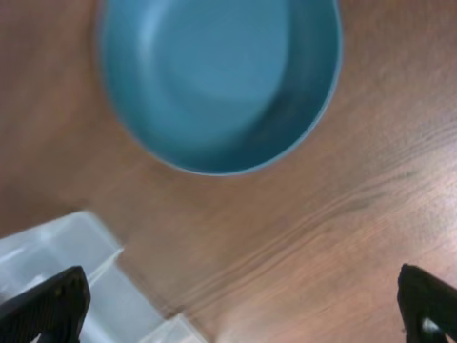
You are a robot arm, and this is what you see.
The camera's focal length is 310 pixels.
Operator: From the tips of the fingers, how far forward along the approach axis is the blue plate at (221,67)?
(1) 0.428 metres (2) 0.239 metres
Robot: (2) 0.239 metres
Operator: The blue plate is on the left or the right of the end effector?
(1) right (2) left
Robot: (2) left
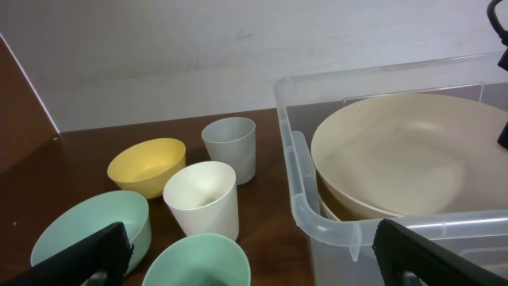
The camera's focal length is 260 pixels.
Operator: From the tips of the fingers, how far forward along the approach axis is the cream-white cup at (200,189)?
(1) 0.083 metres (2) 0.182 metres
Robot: (2) 0.182 metres
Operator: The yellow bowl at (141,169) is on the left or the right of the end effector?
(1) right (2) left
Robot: (2) left
